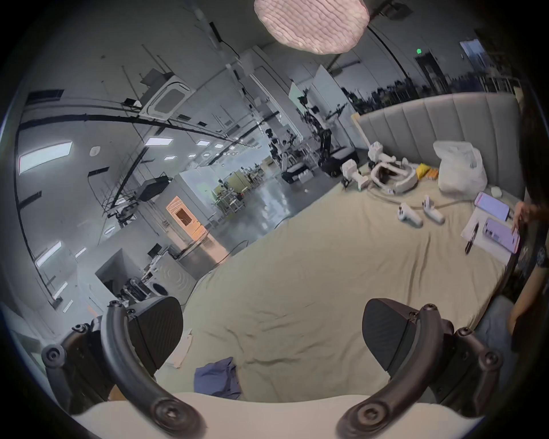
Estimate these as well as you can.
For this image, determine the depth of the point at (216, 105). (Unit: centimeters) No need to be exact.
About 621 cm.

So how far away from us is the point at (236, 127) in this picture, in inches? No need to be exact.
About 273 in.

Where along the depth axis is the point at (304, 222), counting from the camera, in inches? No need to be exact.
About 41 in.

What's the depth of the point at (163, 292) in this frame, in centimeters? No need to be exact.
About 226 cm.

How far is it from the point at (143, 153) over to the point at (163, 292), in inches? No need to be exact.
About 169 in.

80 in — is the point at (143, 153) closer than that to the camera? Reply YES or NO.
NO.

